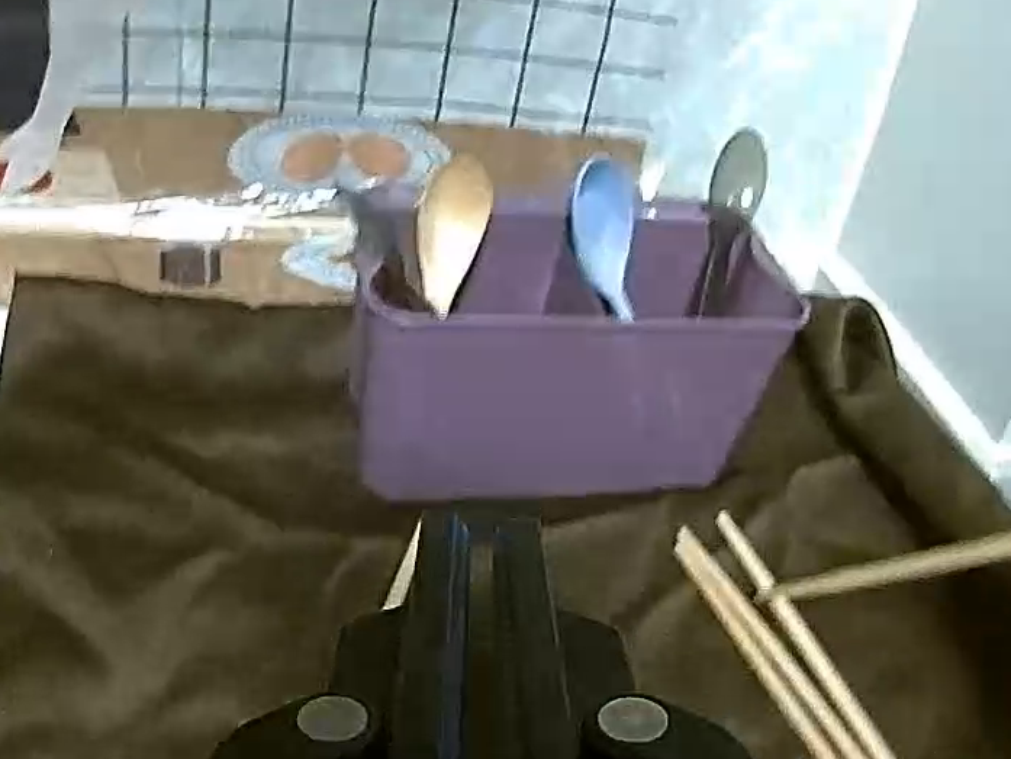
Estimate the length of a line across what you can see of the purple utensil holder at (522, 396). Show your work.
Physical size ≈ 18.3 cm
Edges: (355, 353), (790, 340)
Apparent size = √((790 − 355)² + (353 − 340)²) = 435 px
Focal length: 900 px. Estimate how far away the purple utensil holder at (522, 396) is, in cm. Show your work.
Depth = focal length × physical size ÷ apparent size = 900 × 18.3 ÷ 435 = 37.9 cm
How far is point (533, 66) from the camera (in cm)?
45.5
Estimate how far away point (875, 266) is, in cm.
51.4
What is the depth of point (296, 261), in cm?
47.8
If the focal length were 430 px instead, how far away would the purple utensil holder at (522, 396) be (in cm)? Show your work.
Depth = focal length × physical size ÷ apparent size = 430 × 18.3 ÷ 435 = 18.1 cm
